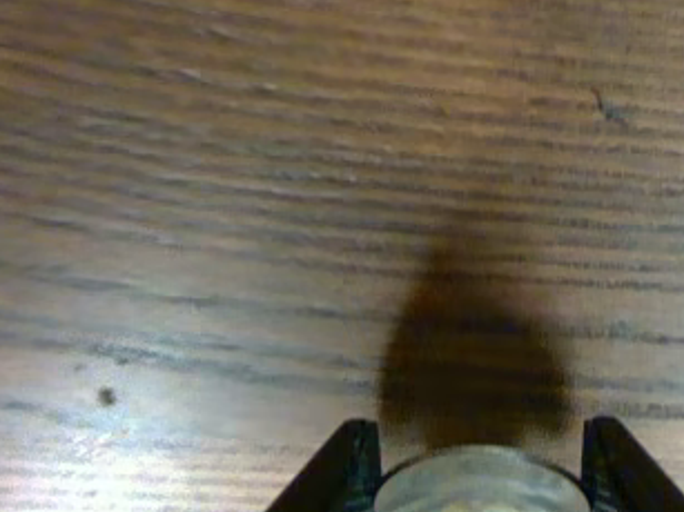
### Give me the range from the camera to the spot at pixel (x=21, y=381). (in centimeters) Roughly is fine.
11

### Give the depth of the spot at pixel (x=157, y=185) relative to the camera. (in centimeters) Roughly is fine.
10

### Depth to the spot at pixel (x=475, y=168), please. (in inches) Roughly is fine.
3

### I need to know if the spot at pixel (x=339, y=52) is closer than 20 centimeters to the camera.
Yes

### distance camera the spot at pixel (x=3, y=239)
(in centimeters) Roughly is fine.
10

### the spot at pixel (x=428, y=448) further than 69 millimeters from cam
Yes

